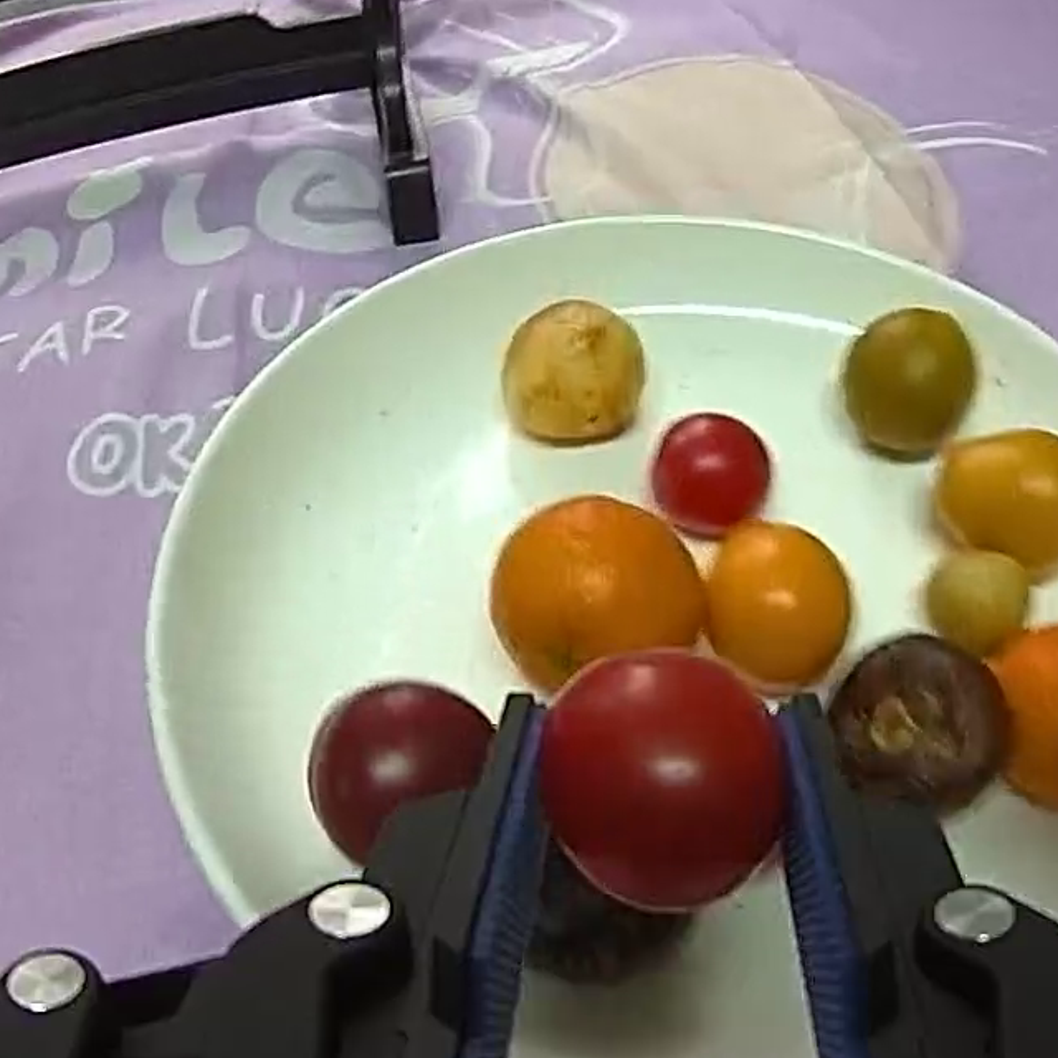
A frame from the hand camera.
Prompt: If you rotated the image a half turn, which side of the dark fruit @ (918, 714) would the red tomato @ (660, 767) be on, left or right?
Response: Right.

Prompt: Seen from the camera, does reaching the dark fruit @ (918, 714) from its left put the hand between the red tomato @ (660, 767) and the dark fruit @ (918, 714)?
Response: Yes.

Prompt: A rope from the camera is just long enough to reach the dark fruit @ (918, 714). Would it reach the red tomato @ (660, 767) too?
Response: Yes.

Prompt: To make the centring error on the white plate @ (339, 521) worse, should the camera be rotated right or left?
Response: Right.

